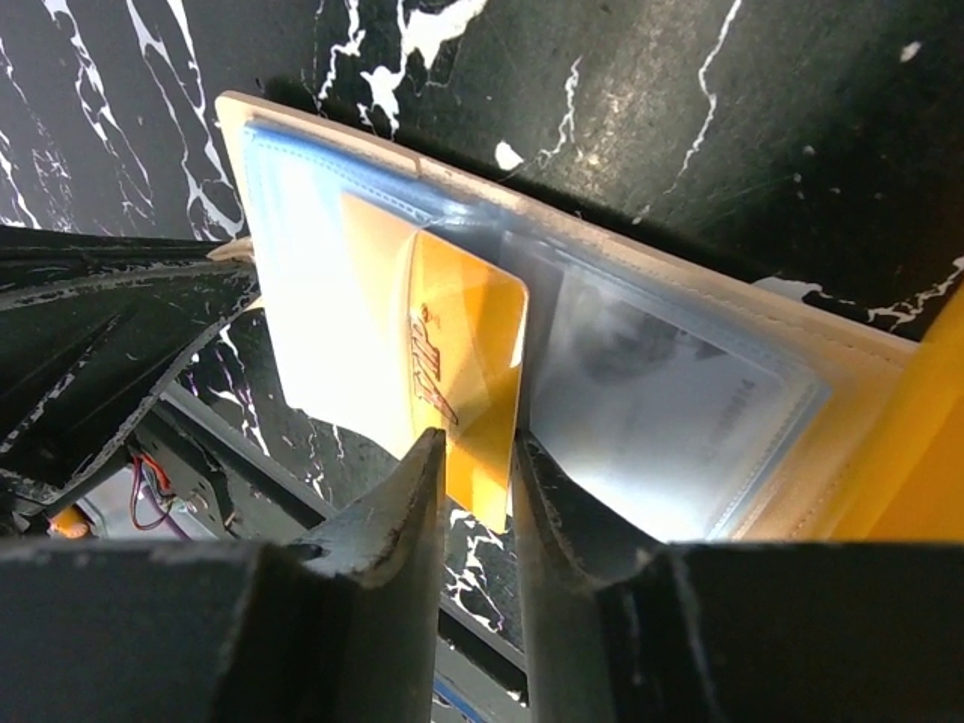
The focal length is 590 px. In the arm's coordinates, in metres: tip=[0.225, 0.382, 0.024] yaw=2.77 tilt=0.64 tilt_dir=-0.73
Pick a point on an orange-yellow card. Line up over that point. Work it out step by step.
Orange-yellow card: pixel (467, 347)
Going straight down, the gripper lands at: (480, 444)
Error right in the picture: about -0.004 m
Error up in the picture: about 0.029 m
Picture right, in the arm's axes = (cos(yaw), sin(yaw)) = (cos(2.77), sin(2.77)) = (-0.932, 0.363)
Picture up, in the arm's axes = (-sin(yaw), cos(yaw)) = (-0.363, -0.932)
Move = error right * picture right + error up * picture up = -0.004 * (-0.932, 0.363) + 0.029 * (-0.363, -0.932) = (-0.007, -0.028) m
New position = tip + move = (0.225, 0.382) + (-0.007, -0.028) = (0.218, 0.354) m
Length of the move = sqrt((-0.007)^2 + (-0.028)^2) = 0.029 m
Lined up to begin with (within 0.02 m)? 0.029 >= 0.02, so no
